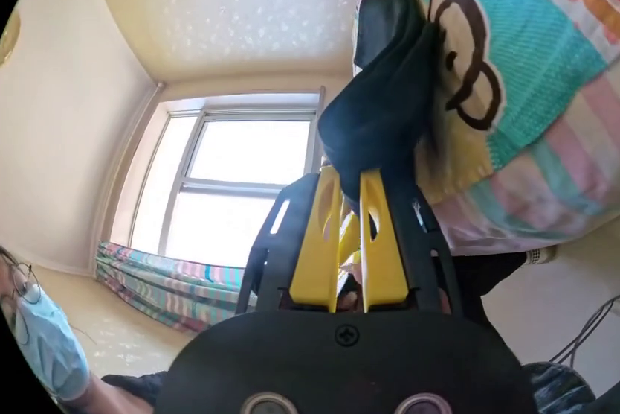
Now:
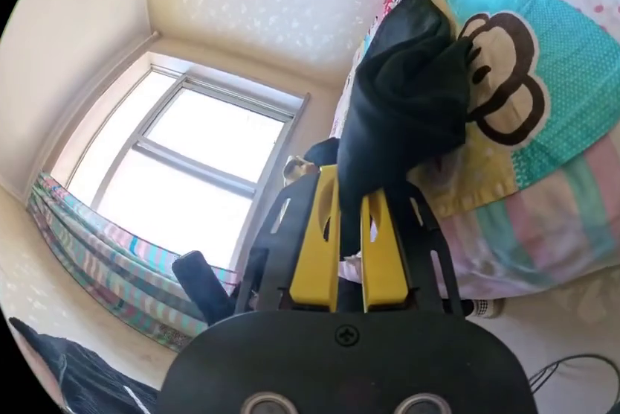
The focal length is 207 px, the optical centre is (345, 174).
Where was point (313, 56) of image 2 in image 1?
[313, 50]
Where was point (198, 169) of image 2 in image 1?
[246, 189]
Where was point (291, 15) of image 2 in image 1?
[278, 20]
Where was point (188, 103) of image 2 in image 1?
[215, 133]
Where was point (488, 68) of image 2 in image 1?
[455, 54]
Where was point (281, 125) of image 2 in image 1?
[307, 124]
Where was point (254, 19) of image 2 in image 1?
[245, 37]
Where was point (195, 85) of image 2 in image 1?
[216, 115]
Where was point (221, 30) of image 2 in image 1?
[218, 58]
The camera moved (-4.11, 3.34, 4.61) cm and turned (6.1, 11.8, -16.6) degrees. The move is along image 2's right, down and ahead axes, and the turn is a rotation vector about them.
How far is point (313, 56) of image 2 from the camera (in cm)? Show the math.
Match in image 1: (313, 50)
Lens distortion: too large to triangulate
Estimated depth ≈ 184.3 cm
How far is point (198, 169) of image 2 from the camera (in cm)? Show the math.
Match in image 1: (246, 189)
Lens distortion: too large to triangulate
Estimated depth ≈ 146.1 cm
